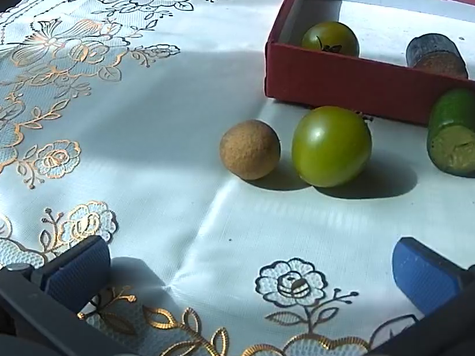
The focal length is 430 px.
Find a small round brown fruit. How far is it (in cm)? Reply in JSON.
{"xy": [249, 149], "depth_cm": 17.5}
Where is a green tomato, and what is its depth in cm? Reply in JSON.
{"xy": [332, 141], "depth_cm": 16.7}
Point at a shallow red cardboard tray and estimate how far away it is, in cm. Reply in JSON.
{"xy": [300, 76], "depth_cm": 22.0}
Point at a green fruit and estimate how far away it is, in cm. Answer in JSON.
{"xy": [457, 131], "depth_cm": 18.0}
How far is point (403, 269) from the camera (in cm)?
12.9
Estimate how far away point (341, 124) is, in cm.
17.0
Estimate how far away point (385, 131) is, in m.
0.216
